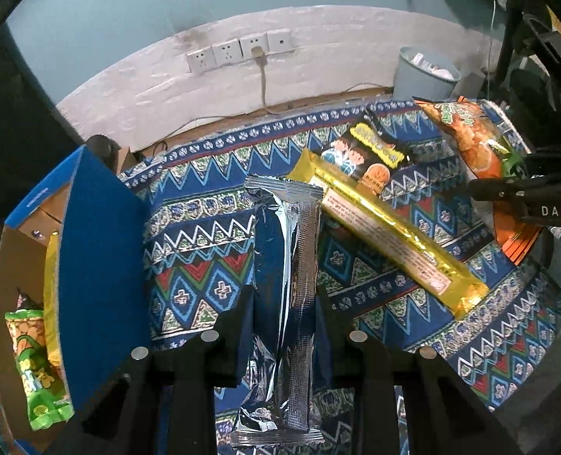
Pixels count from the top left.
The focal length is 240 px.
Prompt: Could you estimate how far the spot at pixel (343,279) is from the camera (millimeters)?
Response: 202 mm

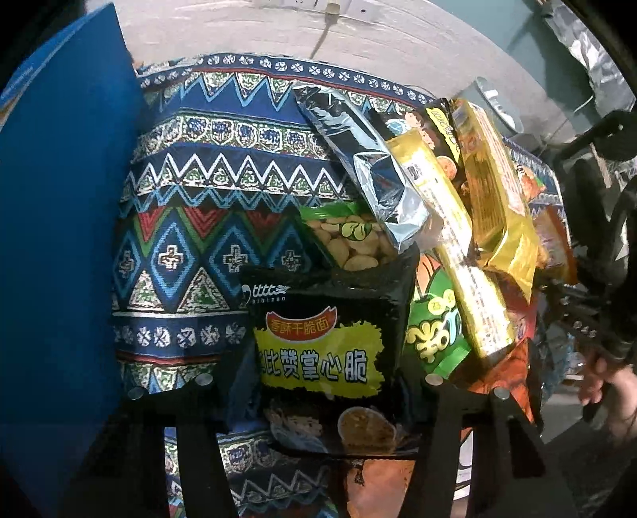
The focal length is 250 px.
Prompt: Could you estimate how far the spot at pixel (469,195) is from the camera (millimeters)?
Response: 148 mm

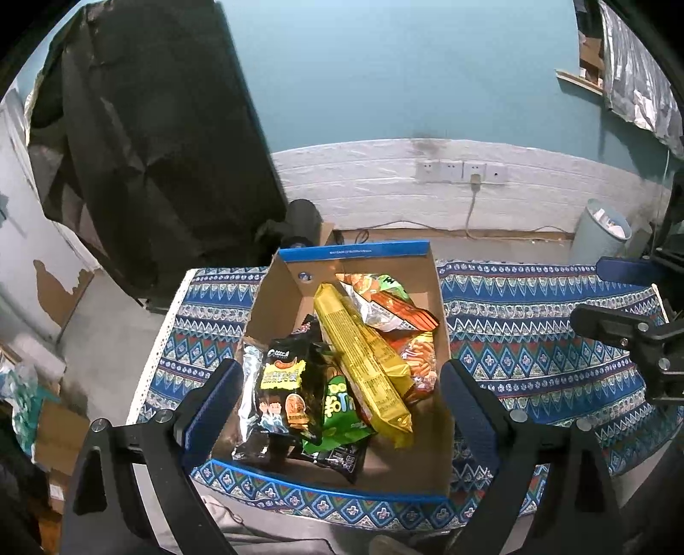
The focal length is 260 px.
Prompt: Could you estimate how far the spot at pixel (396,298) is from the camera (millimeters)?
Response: 282 mm

